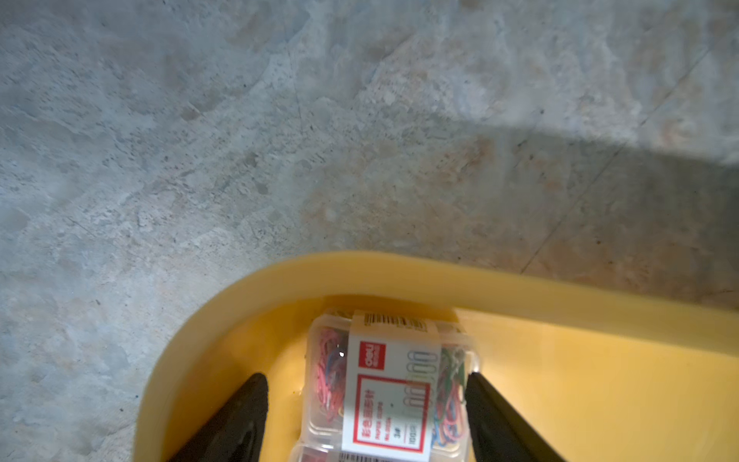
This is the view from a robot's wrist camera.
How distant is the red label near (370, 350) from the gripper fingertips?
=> 1.0 cm
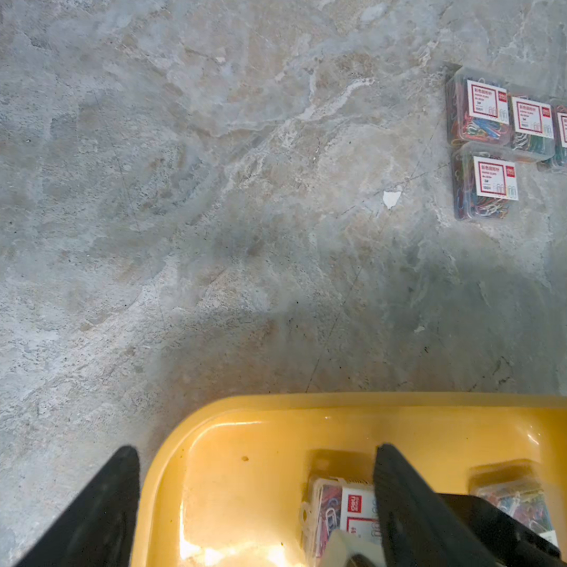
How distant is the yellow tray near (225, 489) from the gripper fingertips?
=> 17.6 cm
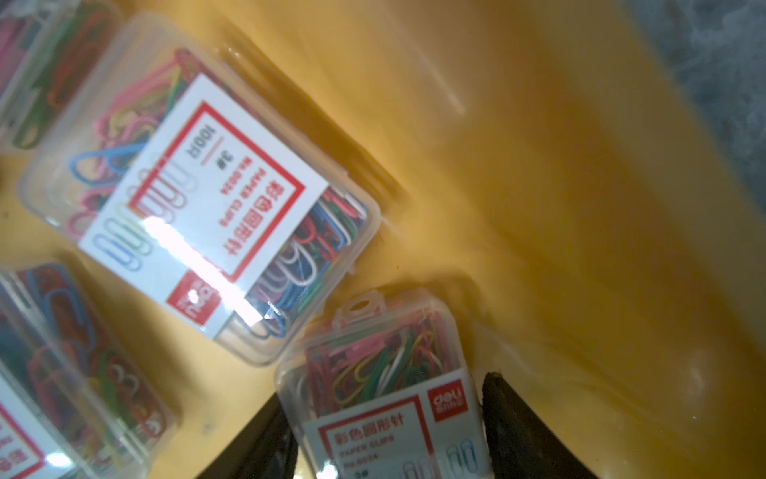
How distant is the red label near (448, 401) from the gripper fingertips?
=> 2.8 cm
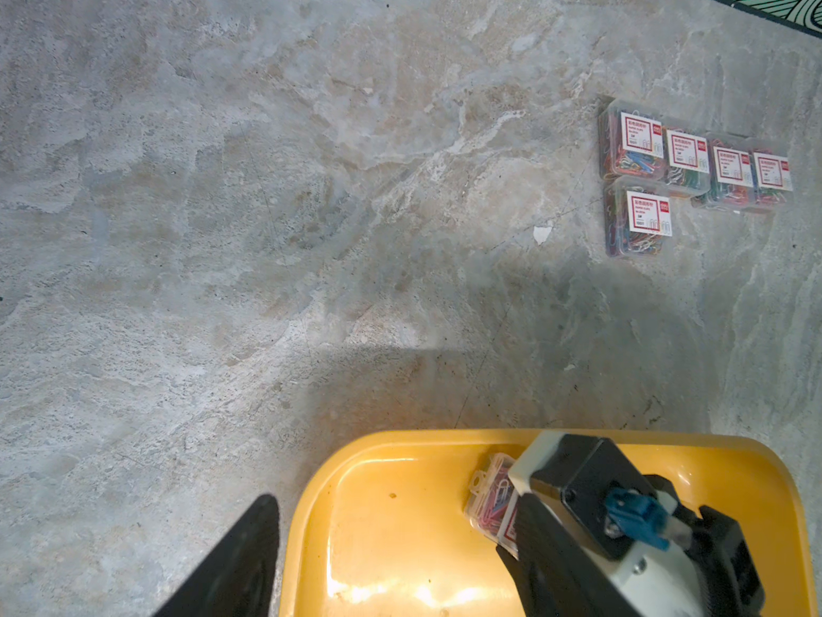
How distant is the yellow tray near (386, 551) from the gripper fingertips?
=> 17.9 cm
